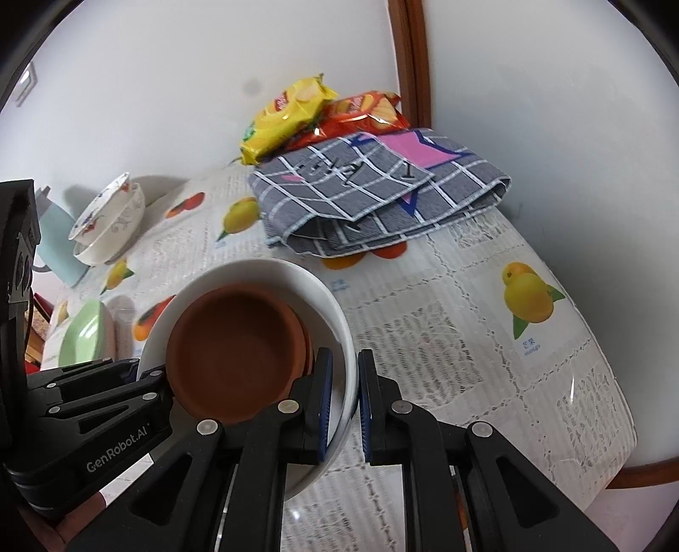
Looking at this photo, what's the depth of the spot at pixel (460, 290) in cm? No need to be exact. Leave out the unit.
21

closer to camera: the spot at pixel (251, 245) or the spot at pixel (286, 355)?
spot at pixel (286, 355)

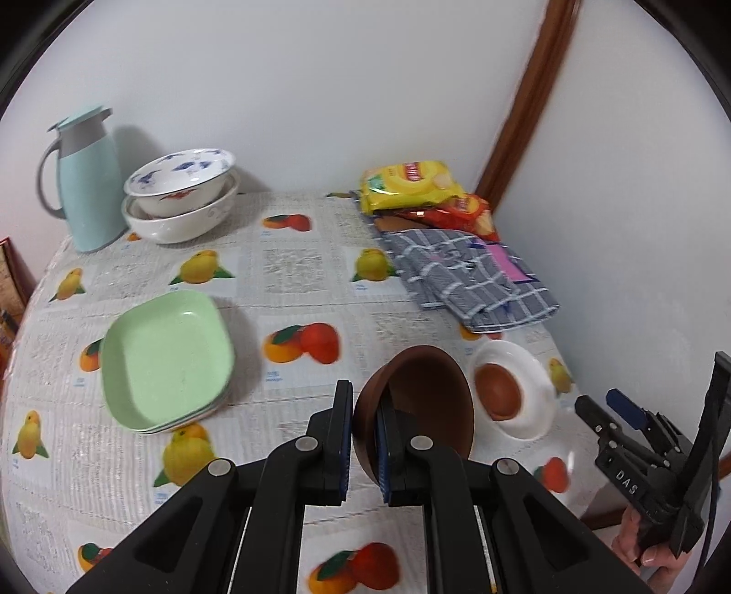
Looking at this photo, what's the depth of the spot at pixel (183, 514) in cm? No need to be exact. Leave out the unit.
4

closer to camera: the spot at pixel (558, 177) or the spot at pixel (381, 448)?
spot at pixel (381, 448)

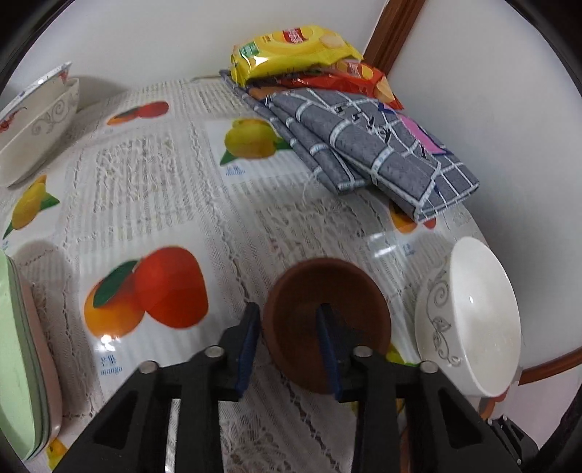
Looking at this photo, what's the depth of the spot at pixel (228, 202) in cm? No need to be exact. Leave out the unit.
16

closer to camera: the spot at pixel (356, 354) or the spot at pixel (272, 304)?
spot at pixel (356, 354)

